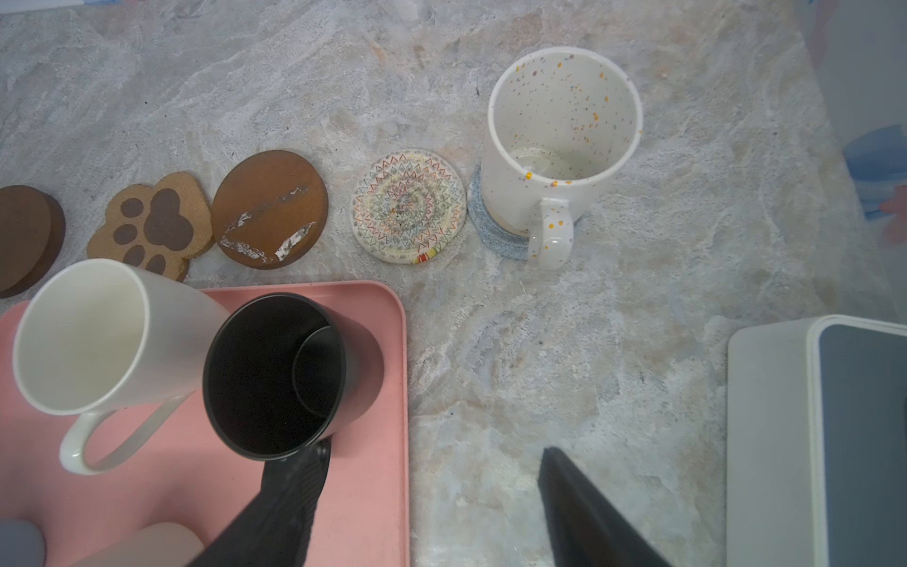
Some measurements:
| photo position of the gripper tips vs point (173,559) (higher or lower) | Higher. |
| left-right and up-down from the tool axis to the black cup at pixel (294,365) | 4.6 inches left, then 3.4 inches down. |
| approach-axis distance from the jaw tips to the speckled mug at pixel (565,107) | 8.1 inches. |
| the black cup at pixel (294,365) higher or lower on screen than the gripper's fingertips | Higher. |
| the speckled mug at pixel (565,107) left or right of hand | Right. |
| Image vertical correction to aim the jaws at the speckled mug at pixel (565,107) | Up. |
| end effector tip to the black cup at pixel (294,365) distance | 8.0 inches. |
